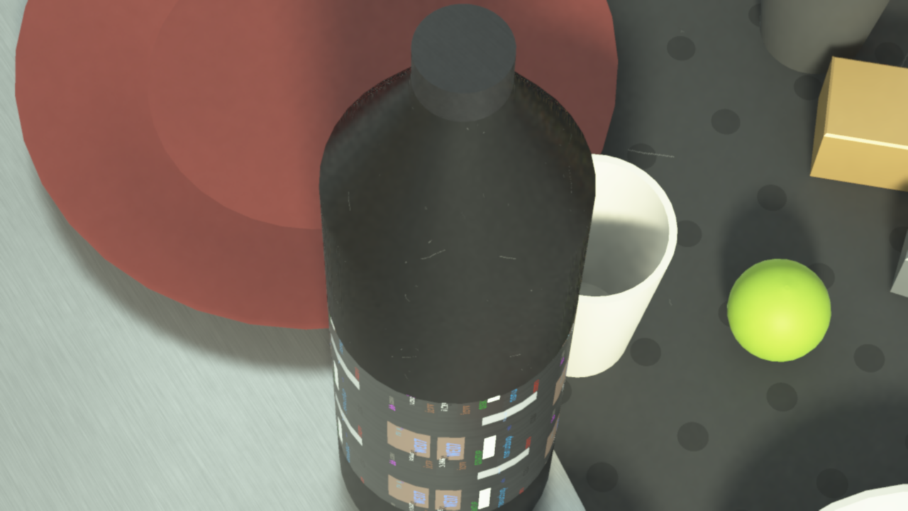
What depth would a depth sensor at the camera report for the ball at [779, 310]?
87.7 cm
Compare the bottle at [453, 273] with pixel [879, 194]: which one is closer to the camera?
the bottle at [453, 273]
depth of pixel [136, 107]
95.4 cm
What depth would a depth sensor at the camera report for pixel [113, 509]?
87.6 cm
What's the additional depth of pixel [299, 9] compared with pixel [505, 149]?
34.6 cm
